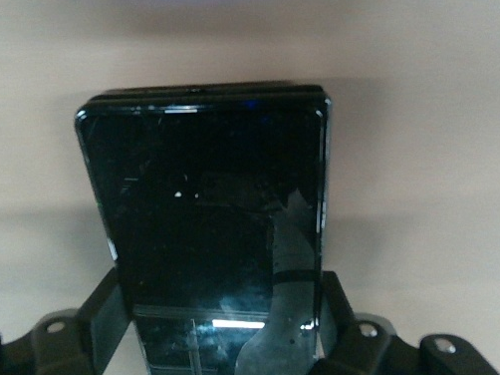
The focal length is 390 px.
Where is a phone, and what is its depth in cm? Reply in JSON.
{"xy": [206, 173], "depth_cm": 11.1}
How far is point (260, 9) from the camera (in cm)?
10.6
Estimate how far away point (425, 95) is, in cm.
11.7
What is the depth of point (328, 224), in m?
0.141
